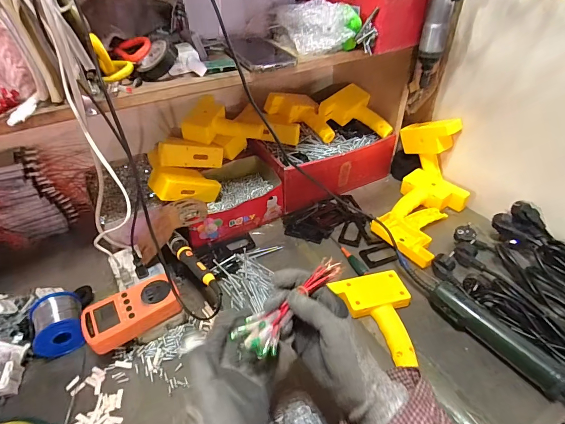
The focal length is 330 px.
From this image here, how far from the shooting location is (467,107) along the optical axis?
658 millimetres

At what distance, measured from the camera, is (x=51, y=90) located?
397 millimetres

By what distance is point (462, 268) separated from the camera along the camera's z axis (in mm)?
587

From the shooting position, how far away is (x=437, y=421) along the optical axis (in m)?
0.294

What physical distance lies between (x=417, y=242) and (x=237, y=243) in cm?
34.5

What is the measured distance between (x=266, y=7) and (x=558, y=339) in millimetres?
727

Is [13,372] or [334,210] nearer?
[13,372]

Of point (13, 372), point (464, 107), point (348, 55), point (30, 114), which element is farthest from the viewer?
point (464, 107)

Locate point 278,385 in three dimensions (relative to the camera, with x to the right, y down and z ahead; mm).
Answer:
(-5, 234, 440)

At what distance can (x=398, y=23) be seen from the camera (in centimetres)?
55.0

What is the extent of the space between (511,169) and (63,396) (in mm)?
828

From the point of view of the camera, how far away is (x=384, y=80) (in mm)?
755

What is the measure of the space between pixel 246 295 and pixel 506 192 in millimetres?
555

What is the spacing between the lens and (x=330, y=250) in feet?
2.033

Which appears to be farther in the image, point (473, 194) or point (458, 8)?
point (473, 194)

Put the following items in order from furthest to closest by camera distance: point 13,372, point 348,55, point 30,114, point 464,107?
point 464,107 > point 348,55 > point 13,372 > point 30,114

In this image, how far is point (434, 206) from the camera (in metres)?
0.692

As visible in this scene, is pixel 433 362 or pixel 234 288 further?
pixel 234 288

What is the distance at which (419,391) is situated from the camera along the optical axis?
1.005 feet

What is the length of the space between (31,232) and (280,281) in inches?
22.70

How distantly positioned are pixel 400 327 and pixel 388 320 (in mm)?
19

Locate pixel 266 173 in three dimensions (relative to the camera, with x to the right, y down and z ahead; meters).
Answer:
(-0.038, -0.087, 0.745)

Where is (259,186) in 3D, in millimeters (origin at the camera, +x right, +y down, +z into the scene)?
(-52, -59, 741)
